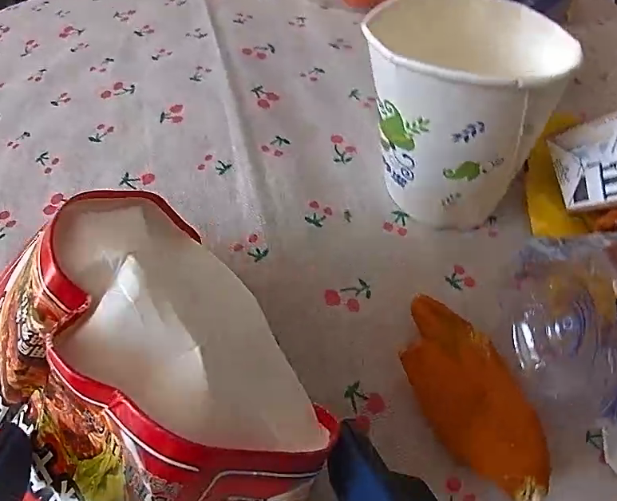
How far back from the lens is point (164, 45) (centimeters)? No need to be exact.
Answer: Approx. 26 centimeters.
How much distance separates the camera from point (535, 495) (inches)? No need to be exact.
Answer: Approx. 5 inches.
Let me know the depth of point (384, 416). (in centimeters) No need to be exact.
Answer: Approx. 16 centimeters.
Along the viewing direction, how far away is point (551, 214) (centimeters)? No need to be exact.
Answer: Approx. 20 centimeters.
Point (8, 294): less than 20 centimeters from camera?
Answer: Yes.
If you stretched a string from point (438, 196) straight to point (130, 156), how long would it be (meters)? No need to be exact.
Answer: Approx. 0.13 meters.
